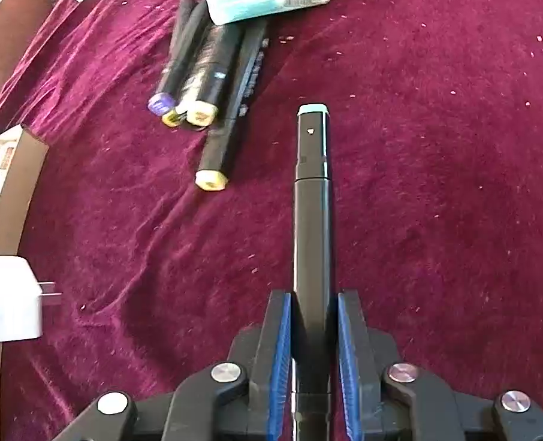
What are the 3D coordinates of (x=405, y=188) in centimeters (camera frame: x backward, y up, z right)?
(-14.9, 1.4, 5.6)

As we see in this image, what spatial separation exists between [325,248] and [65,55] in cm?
45.6

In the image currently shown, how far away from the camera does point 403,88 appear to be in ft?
0.544

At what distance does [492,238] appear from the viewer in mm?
125

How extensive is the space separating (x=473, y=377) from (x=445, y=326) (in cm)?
2.3

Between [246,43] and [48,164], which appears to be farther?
[48,164]

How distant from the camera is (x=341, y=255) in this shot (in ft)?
0.496

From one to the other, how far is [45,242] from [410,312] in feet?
0.876

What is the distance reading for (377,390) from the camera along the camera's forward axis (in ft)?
0.235

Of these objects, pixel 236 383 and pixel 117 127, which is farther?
pixel 117 127

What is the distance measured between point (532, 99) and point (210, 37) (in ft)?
0.626

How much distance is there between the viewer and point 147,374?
172mm

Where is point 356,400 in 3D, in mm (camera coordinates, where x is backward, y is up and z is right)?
(-70, -38, 17)

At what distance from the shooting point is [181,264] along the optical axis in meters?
0.185

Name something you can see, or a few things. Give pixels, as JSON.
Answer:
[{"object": "charger", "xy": [3, 304]}]

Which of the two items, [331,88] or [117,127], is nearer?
[331,88]

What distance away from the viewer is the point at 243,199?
183mm

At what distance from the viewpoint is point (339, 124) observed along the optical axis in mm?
175
